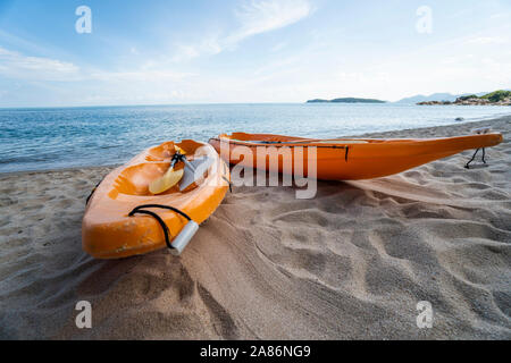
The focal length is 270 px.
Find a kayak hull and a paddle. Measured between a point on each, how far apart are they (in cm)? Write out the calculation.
Kayak hull: pixel (341, 153), depth ≈ 262.3 cm
Paddle: pixel (168, 175), depth ≈ 246.0 cm
Gap in the image plane ≈ 165.9 cm
Depth gap = 262.3 − 246.0 = 16.3 cm
Distance = √(gap in the image plane² + depth gap²) = √(165.9² + 16.3²) = 166.7 cm
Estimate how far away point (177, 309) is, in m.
1.52
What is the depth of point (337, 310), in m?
1.50
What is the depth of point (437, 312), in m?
1.46
